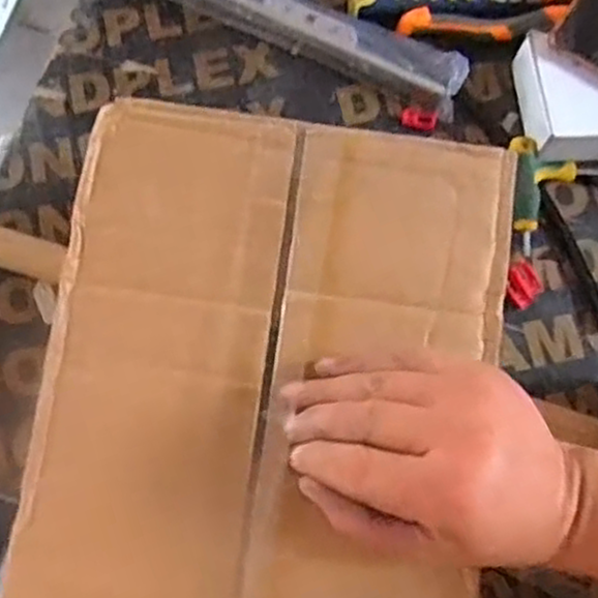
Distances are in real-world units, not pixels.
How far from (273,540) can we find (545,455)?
0.133m

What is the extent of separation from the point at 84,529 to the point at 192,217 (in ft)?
0.539

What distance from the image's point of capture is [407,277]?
0.398 m

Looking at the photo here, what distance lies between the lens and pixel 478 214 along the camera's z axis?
0.402 metres

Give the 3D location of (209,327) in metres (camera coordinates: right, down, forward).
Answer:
(-0.046, 0.014, 0.392)

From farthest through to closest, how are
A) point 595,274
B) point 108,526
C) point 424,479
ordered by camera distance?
point 595,274
point 108,526
point 424,479

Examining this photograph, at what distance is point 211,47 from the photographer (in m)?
0.614

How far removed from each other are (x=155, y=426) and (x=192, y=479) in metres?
0.032

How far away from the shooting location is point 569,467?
0.357 m

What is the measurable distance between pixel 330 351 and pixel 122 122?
6.40 inches

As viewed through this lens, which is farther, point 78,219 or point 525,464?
point 78,219

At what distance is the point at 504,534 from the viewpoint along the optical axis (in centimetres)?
32.8

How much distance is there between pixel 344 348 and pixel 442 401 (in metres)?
0.066

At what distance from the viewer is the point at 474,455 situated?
12.57 inches

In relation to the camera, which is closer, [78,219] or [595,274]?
[78,219]

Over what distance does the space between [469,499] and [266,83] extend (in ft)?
1.304

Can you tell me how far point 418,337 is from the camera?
385 millimetres

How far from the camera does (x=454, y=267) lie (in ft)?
1.312

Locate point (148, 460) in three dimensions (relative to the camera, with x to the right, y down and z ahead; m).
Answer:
(-0.076, 0.081, 0.383)

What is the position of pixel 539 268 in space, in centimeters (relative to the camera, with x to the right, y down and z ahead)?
(17.9, -2.3, 58.7)

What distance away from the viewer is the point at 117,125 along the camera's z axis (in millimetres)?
397

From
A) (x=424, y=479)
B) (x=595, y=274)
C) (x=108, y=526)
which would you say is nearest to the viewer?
(x=424, y=479)

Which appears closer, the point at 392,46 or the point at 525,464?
the point at 525,464
